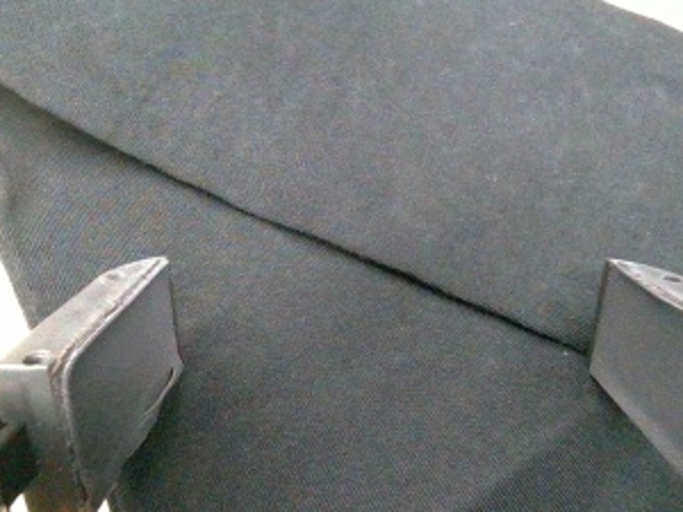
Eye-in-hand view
Which is at less depth: the point at (58, 30) or the point at (492, 492)?
Answer: point at (492, 492)
Which is nearest the camera out of the point at (547, 488) and the point at (315, 176)?
Answer: point at (547, 488)
What's the depth to the black cloth at (404, 158)? Answer in mm. Just the number.
Answer: 110
Which of these is closer to the viewer: the point at (117, 162) or the point at (126, 271)?
Answer: point at (126, 271)
What is the distance between the camera and the point at (565, 265)? Answer in mm. Just the number.
Answer: 99
what is distance between the point at (547, 488) and the black cloth at (404, 158)
Answer in mm. Just the number.
Answer: 70
Kindly provide the distance between the point at (58, 30) and the point at (315, 176). Answer in mm. Just the number.
Answer: 74
